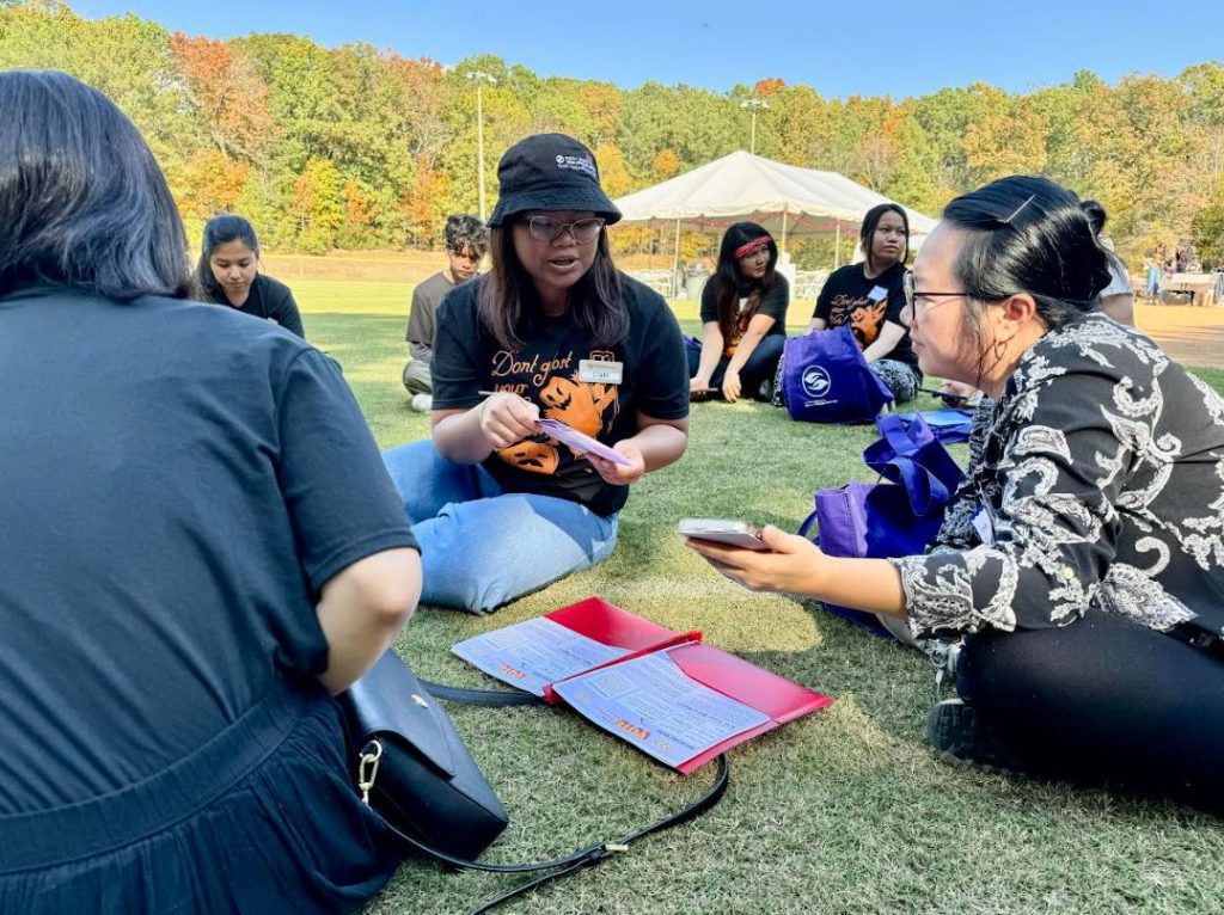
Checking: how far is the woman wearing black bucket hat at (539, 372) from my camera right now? 2.01 m
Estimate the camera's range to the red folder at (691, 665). 1.67 m
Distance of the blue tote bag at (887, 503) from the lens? 1.91 m
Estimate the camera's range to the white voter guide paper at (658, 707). 1.57 m
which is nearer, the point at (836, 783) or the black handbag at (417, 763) the black handbag at (417, 763)
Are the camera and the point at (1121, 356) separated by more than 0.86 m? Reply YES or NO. YES
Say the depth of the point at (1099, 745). 1.33 m
